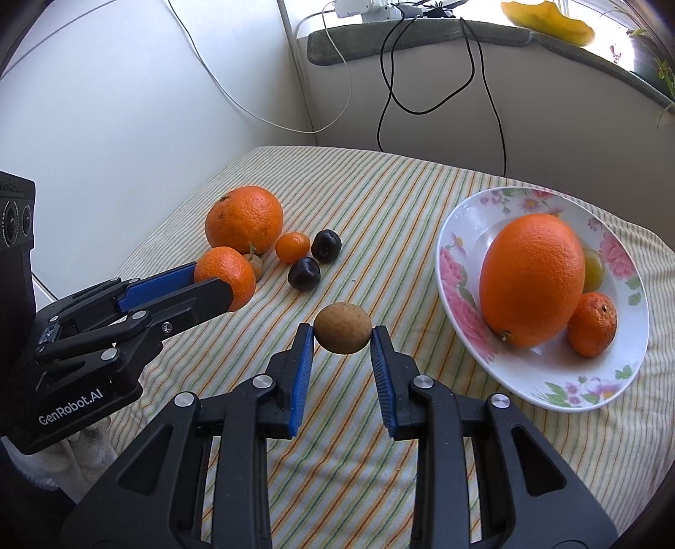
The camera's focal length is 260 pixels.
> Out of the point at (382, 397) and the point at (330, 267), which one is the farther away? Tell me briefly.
The point at (330, 267).
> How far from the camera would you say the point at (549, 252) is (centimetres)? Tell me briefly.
9.1 cm.
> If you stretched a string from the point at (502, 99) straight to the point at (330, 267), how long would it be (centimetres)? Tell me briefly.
Around 39.6 cm, point to point.
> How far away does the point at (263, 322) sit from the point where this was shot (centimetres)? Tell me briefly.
About 17.6 cm from the camera.
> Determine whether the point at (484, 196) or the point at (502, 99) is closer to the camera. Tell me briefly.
Should be the point at (484, 196).
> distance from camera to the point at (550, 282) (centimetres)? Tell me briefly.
Maybe 9.0 cm.
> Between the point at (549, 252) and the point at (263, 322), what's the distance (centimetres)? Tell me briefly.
approx 18.0 cm
